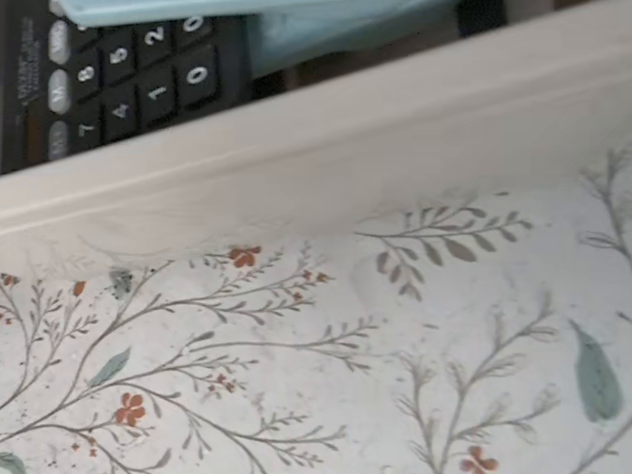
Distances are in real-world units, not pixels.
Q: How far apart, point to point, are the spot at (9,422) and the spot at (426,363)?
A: 214 mm.
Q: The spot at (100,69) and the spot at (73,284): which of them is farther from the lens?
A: The spot at (73,284).
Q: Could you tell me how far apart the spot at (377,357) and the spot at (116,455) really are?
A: 133 mm.
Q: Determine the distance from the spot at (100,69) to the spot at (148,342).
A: 130 mm.
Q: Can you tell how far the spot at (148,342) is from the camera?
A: 301 mm.
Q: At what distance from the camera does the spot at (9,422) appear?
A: 303 mm.
